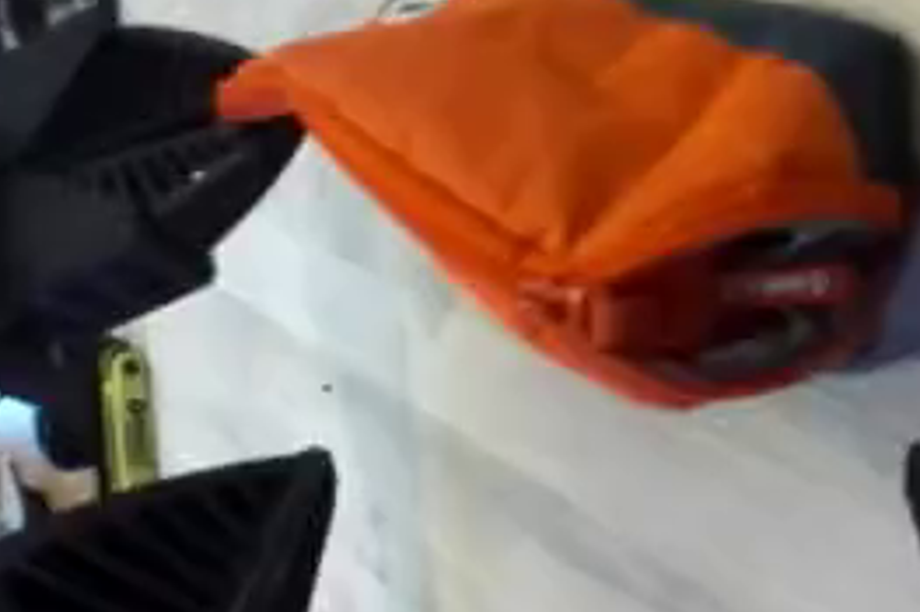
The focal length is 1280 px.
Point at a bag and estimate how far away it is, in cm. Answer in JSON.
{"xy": [631, 141], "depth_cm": 26.6}
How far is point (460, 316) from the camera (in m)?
0.47
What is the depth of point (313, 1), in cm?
53.9
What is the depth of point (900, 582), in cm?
29.9
